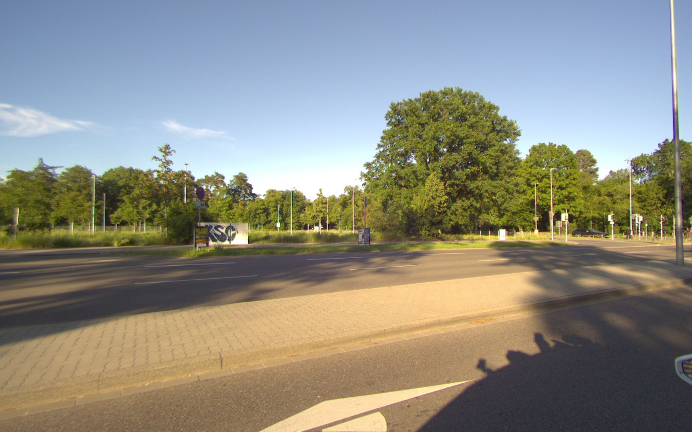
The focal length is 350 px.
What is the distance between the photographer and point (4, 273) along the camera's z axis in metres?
9.17

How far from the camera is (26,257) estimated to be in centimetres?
1320

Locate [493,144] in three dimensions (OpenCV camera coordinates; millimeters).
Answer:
(17730, -8699, 43370)

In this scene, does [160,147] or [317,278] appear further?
[160,147]

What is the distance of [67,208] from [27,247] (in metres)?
21.5

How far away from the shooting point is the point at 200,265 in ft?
37.4

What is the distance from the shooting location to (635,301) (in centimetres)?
676

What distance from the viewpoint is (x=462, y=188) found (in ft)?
172

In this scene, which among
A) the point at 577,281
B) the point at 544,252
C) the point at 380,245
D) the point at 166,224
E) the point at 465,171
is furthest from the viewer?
the point at 465,171

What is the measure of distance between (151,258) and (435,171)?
116ft

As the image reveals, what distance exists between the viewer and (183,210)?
78.2ft

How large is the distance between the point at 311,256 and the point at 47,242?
15653 millimetres

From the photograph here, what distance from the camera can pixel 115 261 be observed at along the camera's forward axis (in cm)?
1216

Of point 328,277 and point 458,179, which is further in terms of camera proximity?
point 458,179

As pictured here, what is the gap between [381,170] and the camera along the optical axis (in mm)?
50206

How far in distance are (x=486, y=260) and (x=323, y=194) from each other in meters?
39.1

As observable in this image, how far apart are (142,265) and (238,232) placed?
1307 cm

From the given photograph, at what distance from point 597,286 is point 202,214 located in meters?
22.9

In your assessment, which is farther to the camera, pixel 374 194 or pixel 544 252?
pixel 374 194

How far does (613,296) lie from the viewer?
7.19m

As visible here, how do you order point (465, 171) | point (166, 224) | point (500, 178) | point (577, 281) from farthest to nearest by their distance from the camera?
point (465, 171)
point (500, 178)
point (166, 224)
point (577, 281)

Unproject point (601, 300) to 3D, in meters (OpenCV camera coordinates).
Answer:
(4.78, 1.49, 6.72)

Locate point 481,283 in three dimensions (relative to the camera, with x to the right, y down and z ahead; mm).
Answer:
(2848, 1329, 7590)
